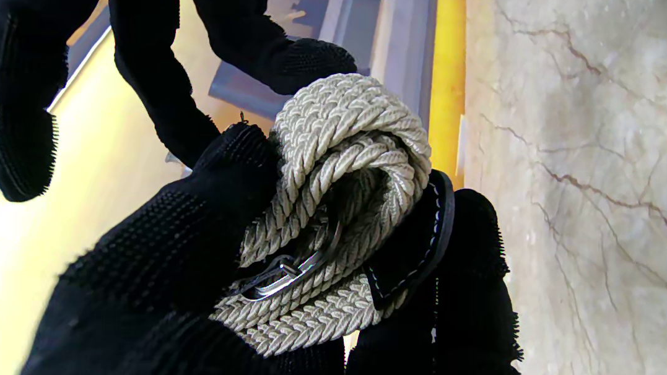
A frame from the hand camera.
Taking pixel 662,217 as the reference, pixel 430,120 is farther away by 15.1 in.
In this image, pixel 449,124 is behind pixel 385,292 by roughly 19.4 in.
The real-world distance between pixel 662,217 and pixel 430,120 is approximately 15.9 in.
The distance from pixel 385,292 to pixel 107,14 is 28.6 in.
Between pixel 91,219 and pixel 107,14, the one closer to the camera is pixel 91,219.
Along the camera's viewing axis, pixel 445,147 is 22.6 in out.
